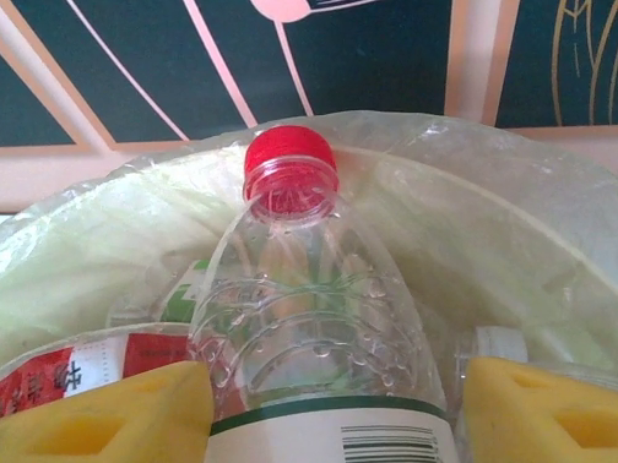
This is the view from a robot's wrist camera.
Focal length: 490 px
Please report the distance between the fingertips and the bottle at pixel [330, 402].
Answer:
0.5 cm.
